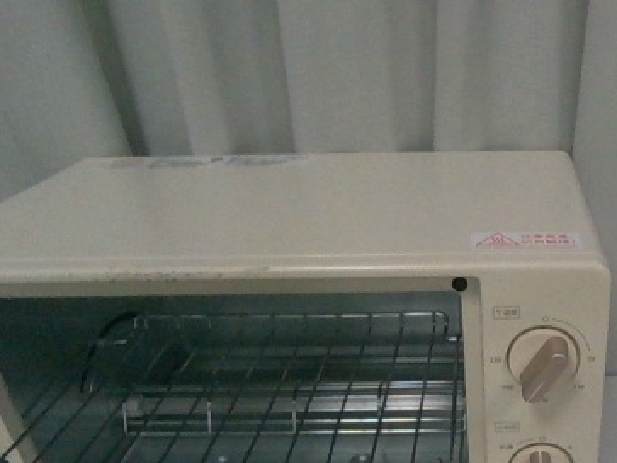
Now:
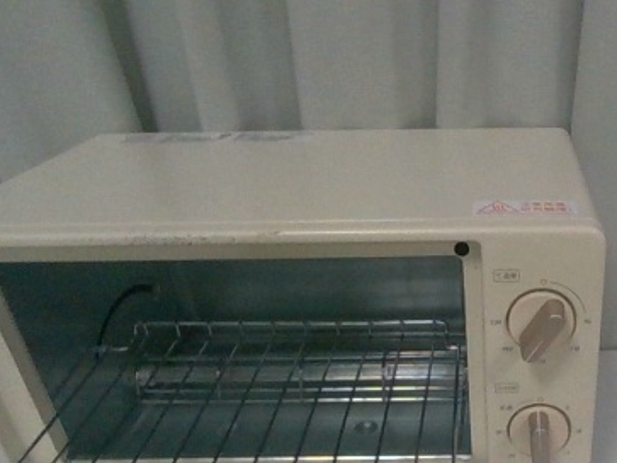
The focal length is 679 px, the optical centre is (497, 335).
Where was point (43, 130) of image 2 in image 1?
[28, 152]
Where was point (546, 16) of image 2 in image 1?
[548, 35]
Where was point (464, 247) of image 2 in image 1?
[463, 283]
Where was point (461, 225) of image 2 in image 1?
[459, 260]
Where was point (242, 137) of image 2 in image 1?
[234, 161]
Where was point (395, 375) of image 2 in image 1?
[385, 405]
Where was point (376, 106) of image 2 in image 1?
[372, 128]
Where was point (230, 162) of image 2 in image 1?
[220, 188]
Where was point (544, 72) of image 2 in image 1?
[546, 93]
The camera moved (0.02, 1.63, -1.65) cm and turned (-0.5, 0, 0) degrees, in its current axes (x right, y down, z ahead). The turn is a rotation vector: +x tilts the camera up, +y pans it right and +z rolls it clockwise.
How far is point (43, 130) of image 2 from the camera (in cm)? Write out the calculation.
In image 1: (28, 152)
Lens distortion: too large to triangulate
Estimated depth ≈ 49.5 cm
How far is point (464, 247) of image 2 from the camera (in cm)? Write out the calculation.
In image 1: (463, 283)
Lens distortion: small
Corrected for the turn = (463, 283) rotated by (0.5, 0, 0) degrees = (463, 277)
Parallax in y = 277 − 247 = 30 px
Pixels from centre = 277 − 335 = -58 px
Depth = (focal length × move down − pixels from centre × move ahead) ÷ parallax = (679 × 1.63 − (-58) × (-1.65)) ÷ 30 = (1106.77 − 95.7) ÷ 30 = 1011.07 ÷ 30 = 33.7 cm
